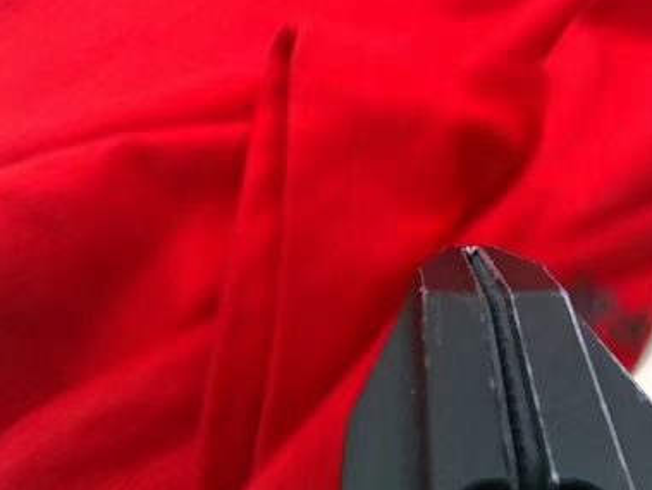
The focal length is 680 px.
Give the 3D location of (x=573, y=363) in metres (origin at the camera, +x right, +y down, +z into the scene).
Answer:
(0.024, 0.011, 0.064)

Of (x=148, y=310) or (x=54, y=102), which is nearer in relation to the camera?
(x=148, y=310)

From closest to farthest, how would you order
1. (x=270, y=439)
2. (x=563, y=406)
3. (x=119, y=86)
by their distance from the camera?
(x=563, y=406), (x=270, y=439), (x=119, y=86)

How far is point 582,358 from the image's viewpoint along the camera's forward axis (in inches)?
2.54

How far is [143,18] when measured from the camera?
0.554ft

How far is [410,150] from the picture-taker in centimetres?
10.6

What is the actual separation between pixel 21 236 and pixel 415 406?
0.205 feet

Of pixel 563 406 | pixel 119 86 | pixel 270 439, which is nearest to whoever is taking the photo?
pixel 563 406

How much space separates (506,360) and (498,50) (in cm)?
7.9

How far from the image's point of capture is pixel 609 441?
0.06 metres

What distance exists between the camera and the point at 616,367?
64mm

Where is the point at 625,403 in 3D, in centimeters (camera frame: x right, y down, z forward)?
(2.8, 1.5, 6.1)

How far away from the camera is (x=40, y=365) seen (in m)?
0.10

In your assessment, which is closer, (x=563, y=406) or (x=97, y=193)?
(x=563, y=406)

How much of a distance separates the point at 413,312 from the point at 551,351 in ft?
0.05

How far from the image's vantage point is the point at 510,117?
114 millimetres

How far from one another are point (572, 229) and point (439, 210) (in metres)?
0.02

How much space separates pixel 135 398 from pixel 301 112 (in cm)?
4.8

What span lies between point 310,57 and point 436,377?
70 millimetres

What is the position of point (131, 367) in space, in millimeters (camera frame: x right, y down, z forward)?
(-26, 16, 95)

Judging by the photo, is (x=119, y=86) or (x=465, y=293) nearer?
(x=465, y=293)

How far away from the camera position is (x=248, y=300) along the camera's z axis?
3.76 inches

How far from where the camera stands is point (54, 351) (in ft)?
0.32
